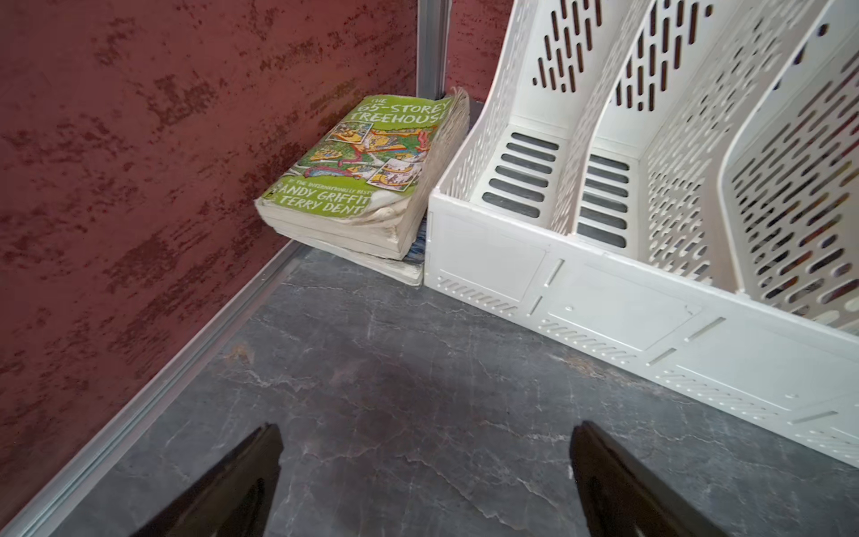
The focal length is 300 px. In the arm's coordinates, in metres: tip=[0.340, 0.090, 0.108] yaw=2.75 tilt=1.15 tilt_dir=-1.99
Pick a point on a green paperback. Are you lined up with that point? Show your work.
Green paperback: at (367, 171)
Going straight down, the gripper lands at: (416, 476)
Gap right in the picture ≈ -0.047 m
Gap up in the picture ≈ 0.201 m
Picture right, in the arm's axes = (cos(yaw), sin(yaw)) = (cos(2.75), sin(2.75)) = (-0.924, 0.382)
Picture up, in the arm's axes = (-sin(yaw), cos(yaw)) = (-0.382, -0.924)
Move = gap right · picture right + gap up · picture up = -0.047 · (-0.924, 0.382) + 0.201 · (-0.382, -0.924) = (-0.033, -0.204) m
New position = tip + move = (0.340, 0.090) + (-0.033, -0.204) = (0.307, -0.114) m
Length of the move = √((-0.033)² + (-0.204)²) = 0.207 m
Lined up (within 0.02 m)? 0.207 ≥ 0.02, so no
